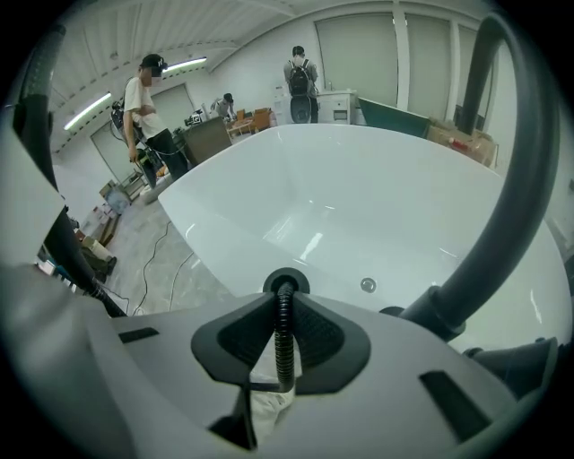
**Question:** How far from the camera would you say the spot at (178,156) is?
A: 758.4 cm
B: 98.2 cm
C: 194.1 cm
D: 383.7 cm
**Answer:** B

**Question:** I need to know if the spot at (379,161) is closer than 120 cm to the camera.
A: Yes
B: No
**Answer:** A

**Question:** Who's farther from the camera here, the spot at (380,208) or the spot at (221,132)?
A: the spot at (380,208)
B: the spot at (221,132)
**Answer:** B

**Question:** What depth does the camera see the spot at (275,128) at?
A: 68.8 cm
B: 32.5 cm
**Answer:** A

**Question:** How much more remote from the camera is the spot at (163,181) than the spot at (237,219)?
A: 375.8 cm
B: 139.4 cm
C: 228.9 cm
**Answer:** B

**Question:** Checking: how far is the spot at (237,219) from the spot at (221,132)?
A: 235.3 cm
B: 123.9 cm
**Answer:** B

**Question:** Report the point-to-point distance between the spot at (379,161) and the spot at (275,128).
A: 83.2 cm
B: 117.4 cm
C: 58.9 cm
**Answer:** C

